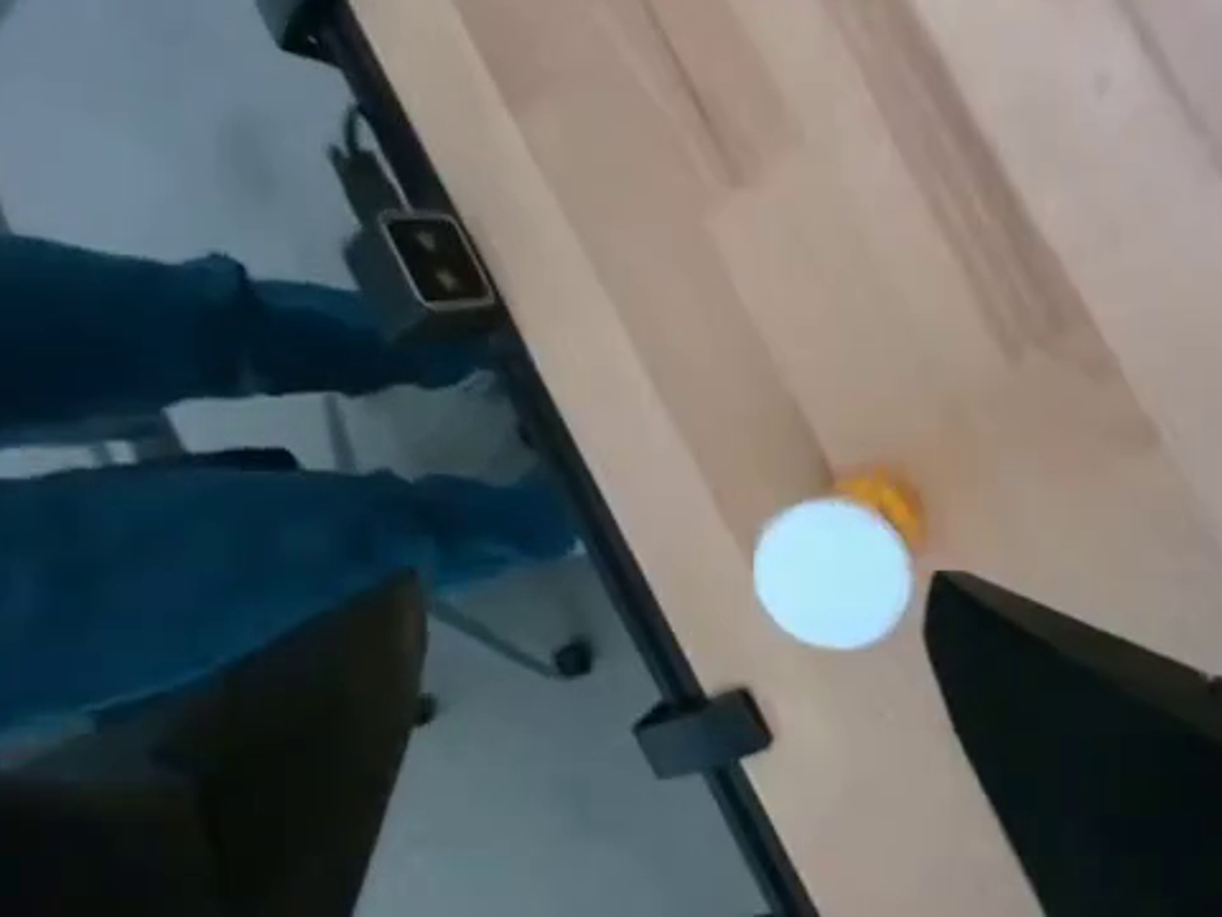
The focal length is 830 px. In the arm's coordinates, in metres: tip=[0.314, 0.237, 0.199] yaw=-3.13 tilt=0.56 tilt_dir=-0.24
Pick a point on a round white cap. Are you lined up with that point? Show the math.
Round white cap: at (831, 551)
Spot straight below the gripper: (935, 402)
Gap right in the image: about -0.015 m
Gap up in the image: about -0.037 m
Image right, in the arm's axes = (cos(yaw), sin(yaw)) = (cos(-3.13), sin(-3.13)) = (-1.000, -0.012)
Image up, in the arm's axes = (-sin(yaw), cos(yaw)) = (0.012, -1.000)
Move = gap right * image right + gap up * image up = -0.015 * (-1.000, -0.012) + (-0.037) * (0.012, -1.000) = (0.015, 0.037) m
Goal = tip + move = (0.314, 0.237) + (0.015, 0.037) = (0.329, 0.274) m
Distance to move = sqrt(0.015^2 + 0.037^2) = 0.040 m
Lined up (within 0.02 m)? 0.040 >= 0.02, so no
